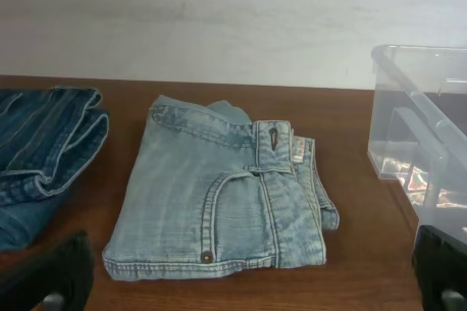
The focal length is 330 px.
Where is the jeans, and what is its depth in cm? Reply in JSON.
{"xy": [228, 209], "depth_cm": 28.4}
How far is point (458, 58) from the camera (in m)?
0.395
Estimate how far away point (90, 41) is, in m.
0.613
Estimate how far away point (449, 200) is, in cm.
25.9
